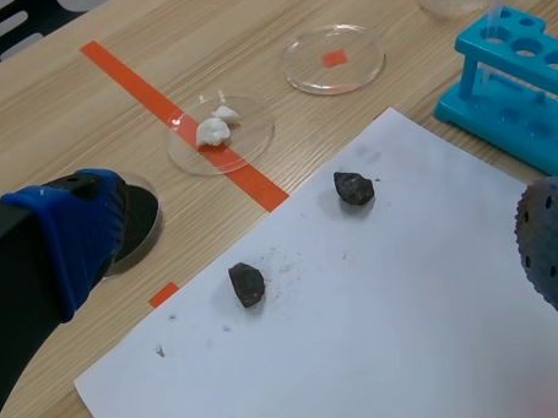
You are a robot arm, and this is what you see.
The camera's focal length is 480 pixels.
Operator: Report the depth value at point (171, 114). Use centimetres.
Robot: 42.0 centimetres
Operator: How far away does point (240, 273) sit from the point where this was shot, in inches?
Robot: 11.5 inches
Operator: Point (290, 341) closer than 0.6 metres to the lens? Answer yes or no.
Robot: Yes
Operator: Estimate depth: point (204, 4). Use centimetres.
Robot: 51.8 centimetres
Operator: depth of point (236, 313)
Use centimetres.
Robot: 30.1 centimetres
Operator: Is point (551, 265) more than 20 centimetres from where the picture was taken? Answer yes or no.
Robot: No
